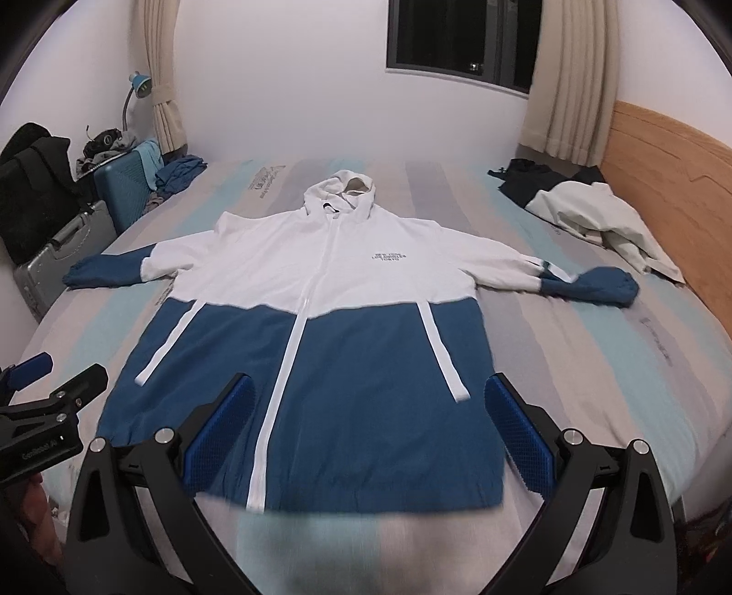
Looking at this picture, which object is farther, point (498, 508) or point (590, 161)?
point (590, 161)

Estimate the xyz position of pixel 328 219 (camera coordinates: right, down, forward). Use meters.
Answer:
(-0.111, -0.192, 0.660)

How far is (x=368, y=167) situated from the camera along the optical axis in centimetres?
99.0

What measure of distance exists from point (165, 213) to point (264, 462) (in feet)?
3.028

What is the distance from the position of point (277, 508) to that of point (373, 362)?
201 mm

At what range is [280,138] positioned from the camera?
3.349 ft

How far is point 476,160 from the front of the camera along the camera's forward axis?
109.7 centimetres

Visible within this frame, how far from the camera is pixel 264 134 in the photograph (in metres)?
1.001

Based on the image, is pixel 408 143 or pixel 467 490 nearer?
pixel 467 490

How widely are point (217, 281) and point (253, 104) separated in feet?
3.104

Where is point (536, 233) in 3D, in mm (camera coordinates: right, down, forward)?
(483, -195, 723)

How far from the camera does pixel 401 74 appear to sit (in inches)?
33.89

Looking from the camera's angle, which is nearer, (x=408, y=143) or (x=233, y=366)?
(x=233, y=366)

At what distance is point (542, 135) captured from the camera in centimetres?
90.3

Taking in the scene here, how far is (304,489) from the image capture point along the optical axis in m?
0.212

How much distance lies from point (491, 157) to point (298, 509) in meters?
1.353

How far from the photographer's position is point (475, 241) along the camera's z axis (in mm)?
592
